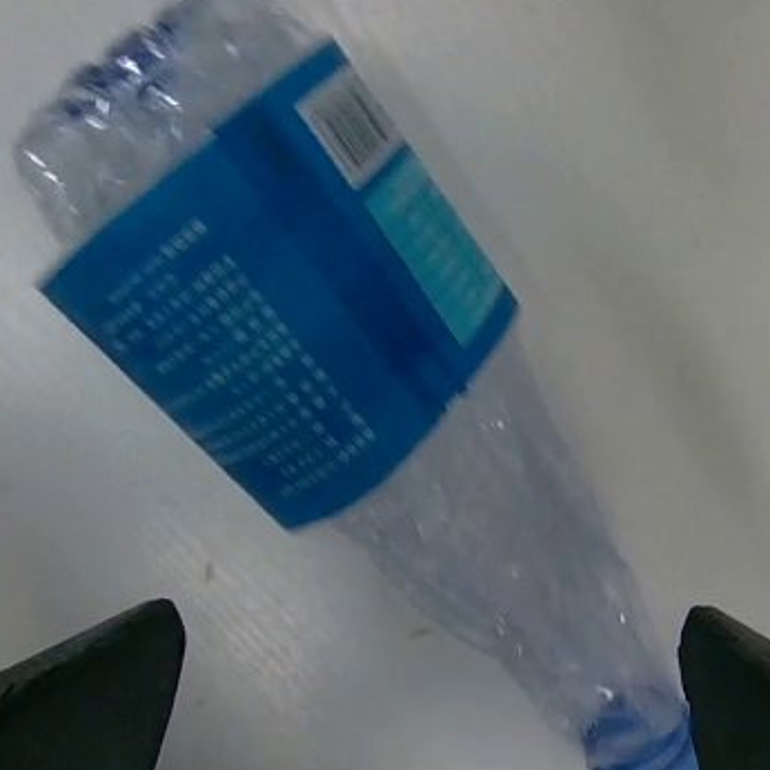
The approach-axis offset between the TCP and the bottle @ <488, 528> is 6.2 cm.
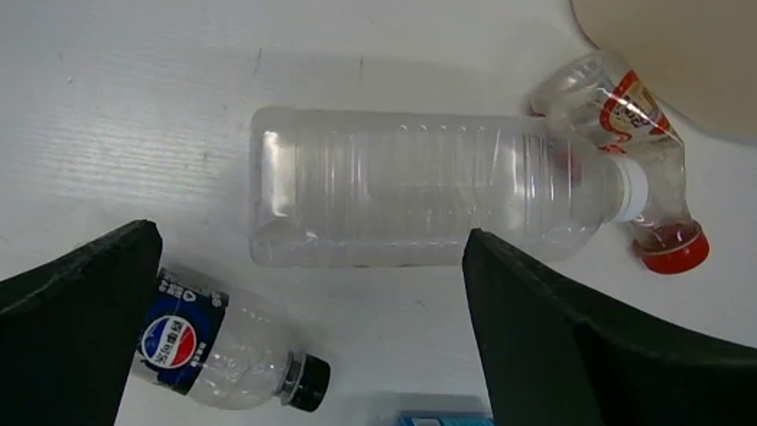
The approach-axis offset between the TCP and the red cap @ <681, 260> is 10.2 cm.
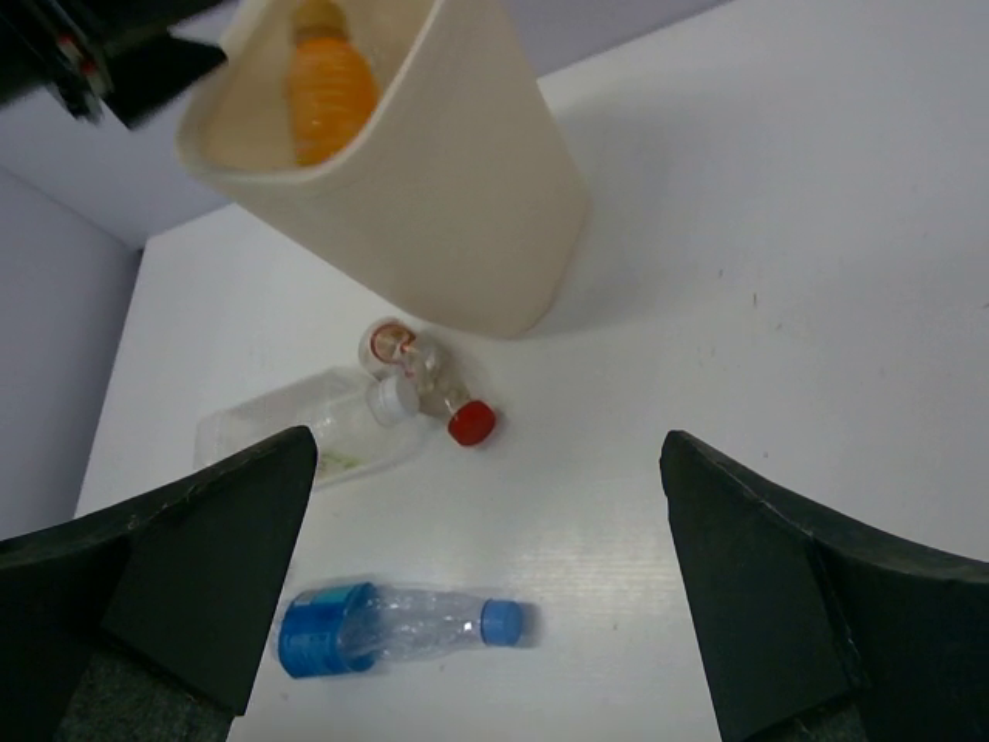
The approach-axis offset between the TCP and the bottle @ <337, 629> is 6.3 cm.
